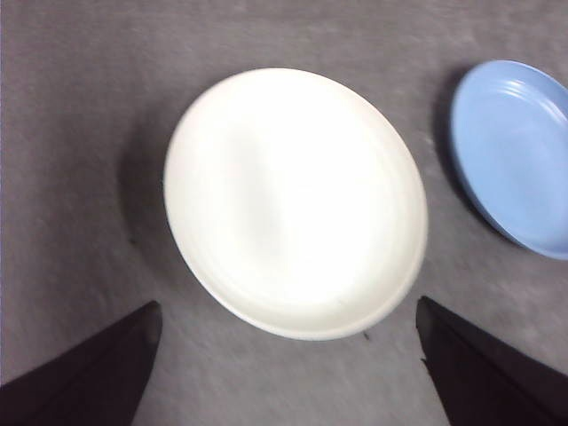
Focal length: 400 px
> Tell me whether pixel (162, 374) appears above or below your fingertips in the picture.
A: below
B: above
A
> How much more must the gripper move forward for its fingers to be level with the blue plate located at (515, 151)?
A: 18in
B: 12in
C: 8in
B
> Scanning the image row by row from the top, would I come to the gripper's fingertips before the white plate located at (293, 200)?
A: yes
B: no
B
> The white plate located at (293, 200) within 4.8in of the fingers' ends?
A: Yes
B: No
B
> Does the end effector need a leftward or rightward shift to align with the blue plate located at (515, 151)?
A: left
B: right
B
